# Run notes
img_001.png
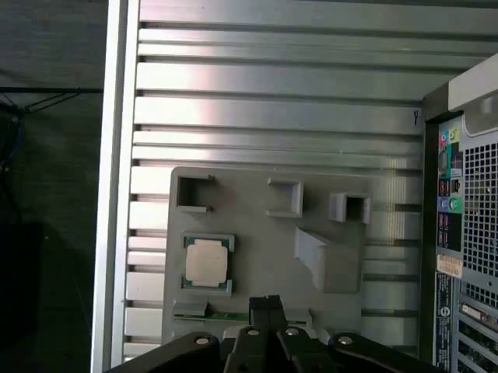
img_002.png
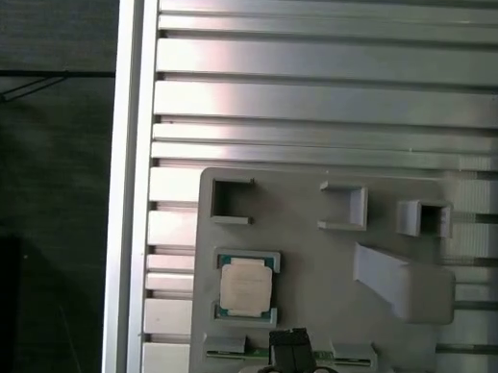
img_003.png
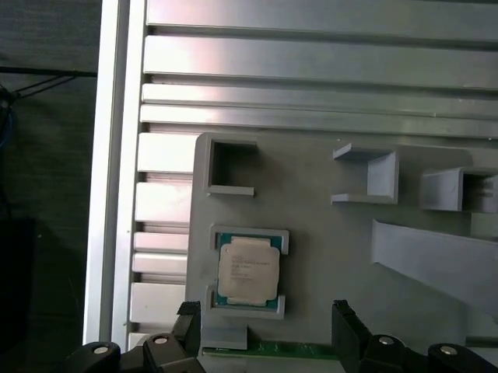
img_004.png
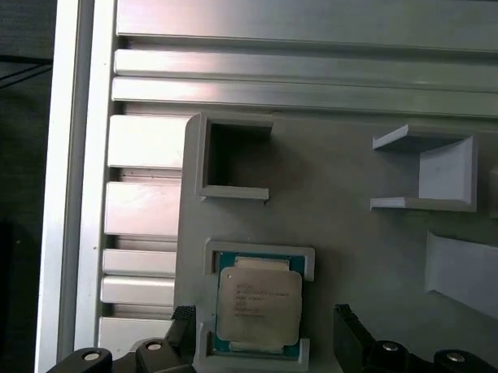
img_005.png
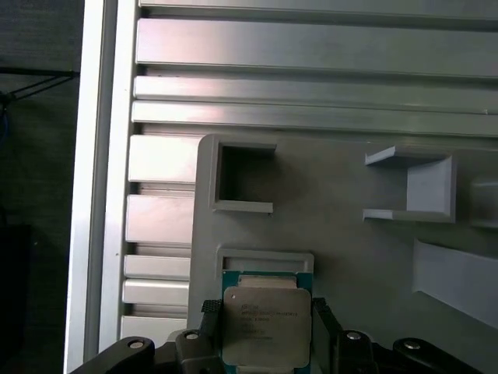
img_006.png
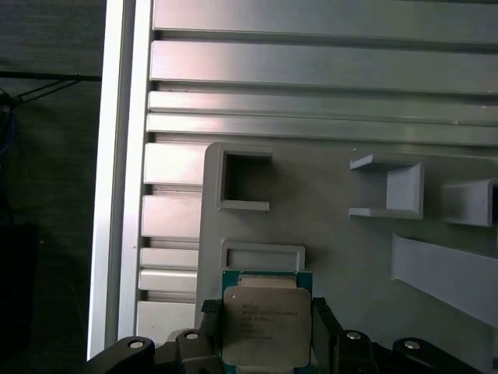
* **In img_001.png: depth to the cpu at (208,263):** 32 centimetres
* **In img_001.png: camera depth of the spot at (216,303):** 34 centimetres
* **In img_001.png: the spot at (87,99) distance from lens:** 122 centimetres
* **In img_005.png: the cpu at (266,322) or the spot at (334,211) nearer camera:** the cpu at (266,322)
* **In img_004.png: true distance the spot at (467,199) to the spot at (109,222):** 19 centimetres
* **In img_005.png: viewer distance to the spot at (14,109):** 108 centimetres
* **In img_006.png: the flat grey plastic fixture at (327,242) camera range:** 22 centimetres
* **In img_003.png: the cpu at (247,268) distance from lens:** 22 centimetres
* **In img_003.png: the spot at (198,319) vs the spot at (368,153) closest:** the spot at (198,319)
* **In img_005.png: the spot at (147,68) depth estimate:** 21 centimetres
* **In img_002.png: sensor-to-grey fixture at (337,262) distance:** 33 centimetres
